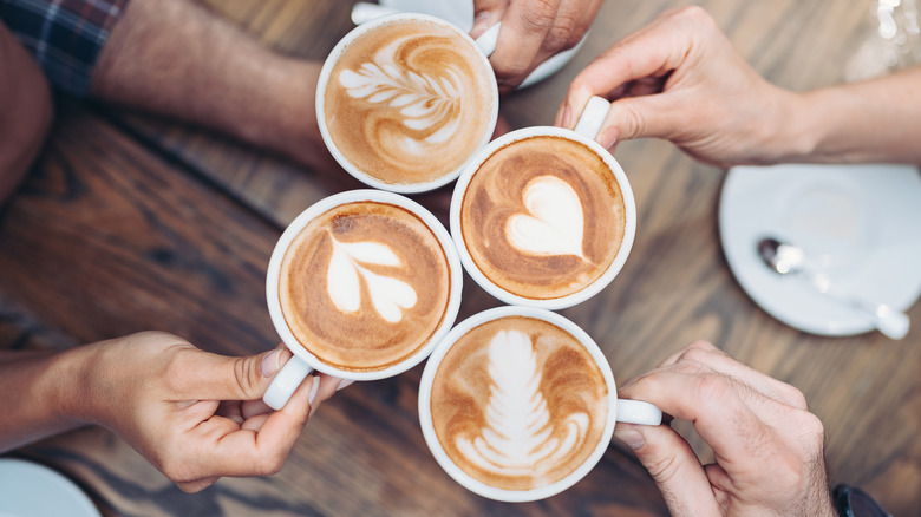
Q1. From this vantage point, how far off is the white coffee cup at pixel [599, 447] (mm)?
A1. Approx. 365 mm

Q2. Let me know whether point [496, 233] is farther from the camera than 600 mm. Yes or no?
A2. No

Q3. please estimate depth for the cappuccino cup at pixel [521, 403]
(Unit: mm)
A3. Approx. 381 mm

